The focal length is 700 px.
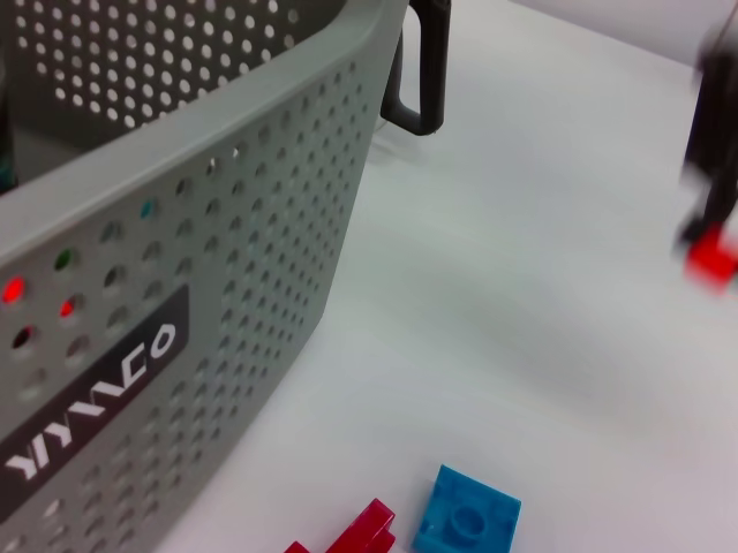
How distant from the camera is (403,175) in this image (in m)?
0.435

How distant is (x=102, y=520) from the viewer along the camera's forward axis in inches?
6.65

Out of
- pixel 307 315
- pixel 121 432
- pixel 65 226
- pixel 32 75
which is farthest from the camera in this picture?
pixel 32 75

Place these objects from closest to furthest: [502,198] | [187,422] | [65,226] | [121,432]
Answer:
1. [65,226]
2. [121,432]
3. [187,422]
4. [502,198]

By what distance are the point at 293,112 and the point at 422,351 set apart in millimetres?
173

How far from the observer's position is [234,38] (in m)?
0.297

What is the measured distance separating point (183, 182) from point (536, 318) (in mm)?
254

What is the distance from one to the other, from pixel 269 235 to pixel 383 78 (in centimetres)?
7.8

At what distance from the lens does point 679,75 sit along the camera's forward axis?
675 mm

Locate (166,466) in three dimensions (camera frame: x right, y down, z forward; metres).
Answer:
(-0.053, 0.050, 0.192)

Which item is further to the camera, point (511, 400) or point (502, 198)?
point (502, 198)

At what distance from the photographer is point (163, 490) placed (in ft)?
0.647

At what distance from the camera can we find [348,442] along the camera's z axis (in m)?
0.274

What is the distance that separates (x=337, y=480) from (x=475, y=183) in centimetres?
24.3

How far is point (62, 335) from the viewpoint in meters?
0.124

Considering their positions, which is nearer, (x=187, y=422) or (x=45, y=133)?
(x=187, y=422)

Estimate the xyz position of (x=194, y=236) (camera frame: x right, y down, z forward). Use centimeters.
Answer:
(-3.6, -0.9, 15.1)

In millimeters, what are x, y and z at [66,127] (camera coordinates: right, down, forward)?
(-152, -79, 365)

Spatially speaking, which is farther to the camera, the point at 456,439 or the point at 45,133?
the point at 45,133

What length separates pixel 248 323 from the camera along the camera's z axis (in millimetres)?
204

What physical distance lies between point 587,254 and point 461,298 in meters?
0.101

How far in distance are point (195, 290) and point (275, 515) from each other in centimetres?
11.5

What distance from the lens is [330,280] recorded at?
286 mm
